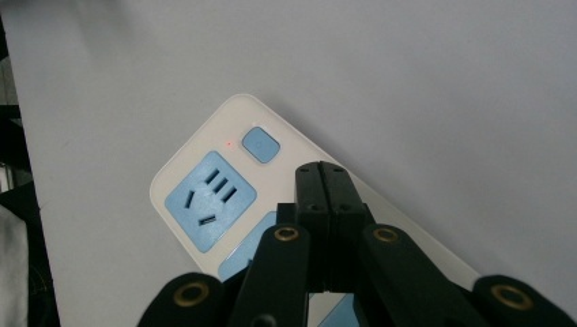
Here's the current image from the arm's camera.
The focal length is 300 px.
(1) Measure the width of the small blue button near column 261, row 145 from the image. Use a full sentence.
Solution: The small blue button near column 261, row 145 is approximately 1.1 cm in width.
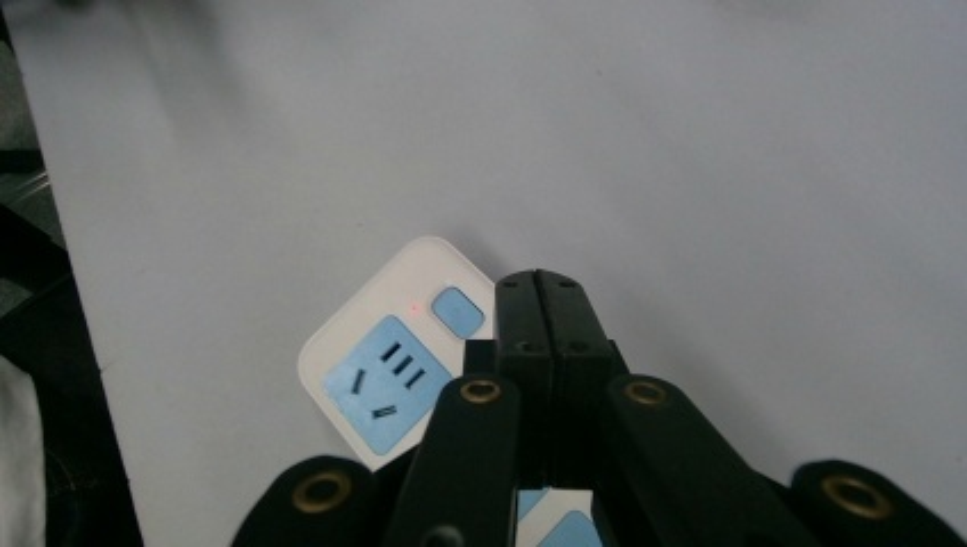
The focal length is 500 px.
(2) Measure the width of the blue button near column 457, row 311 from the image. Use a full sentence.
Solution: The blue button near column 457, row 311 is approximately 1.2 cm in width.
